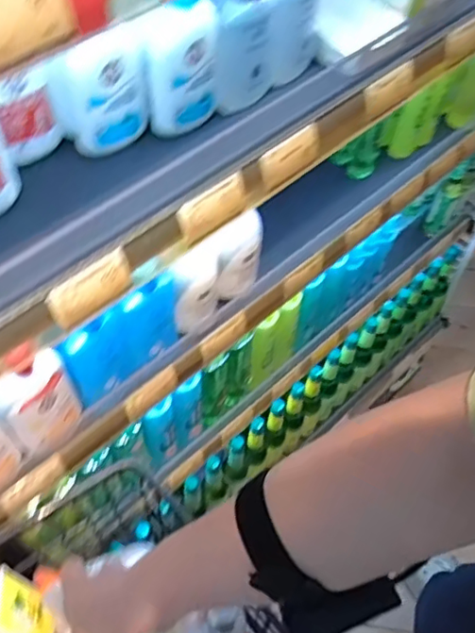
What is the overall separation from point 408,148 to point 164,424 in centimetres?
53.4

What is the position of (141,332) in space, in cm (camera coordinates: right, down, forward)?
(-9.9, 1.8, 58.4)

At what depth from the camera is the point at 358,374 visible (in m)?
1.26

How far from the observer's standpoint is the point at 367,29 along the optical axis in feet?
2.05

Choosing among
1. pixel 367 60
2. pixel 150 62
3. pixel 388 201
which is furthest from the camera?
pixel 388 201

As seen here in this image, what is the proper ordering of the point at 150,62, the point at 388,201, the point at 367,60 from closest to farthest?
the point at 150,62 → the point at 367,60 → the point at 388,201

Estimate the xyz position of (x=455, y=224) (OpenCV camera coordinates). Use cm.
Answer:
(43.7, -18.0, 123.4)

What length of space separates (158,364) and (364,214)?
1.183 feet

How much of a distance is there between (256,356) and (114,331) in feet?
1.20

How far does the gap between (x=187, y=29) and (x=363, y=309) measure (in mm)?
717

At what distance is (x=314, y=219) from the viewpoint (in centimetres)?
78.8

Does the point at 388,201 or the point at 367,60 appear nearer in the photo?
the point at 367,60

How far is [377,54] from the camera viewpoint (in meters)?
0.56

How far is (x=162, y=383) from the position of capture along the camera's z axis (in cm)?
62.4

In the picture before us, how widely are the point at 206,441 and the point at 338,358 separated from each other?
358 millimetres

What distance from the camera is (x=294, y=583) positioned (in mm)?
307

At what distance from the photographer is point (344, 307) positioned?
1.01 m

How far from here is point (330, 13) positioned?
2.053 feet

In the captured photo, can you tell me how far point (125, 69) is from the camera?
0.46 meters

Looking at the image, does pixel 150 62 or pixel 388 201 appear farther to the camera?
pixel 388 201

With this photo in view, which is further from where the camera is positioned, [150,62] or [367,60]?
[367,60]

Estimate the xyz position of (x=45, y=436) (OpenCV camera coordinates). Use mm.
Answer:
(-183, 115, 538)

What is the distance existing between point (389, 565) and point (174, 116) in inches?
14.65
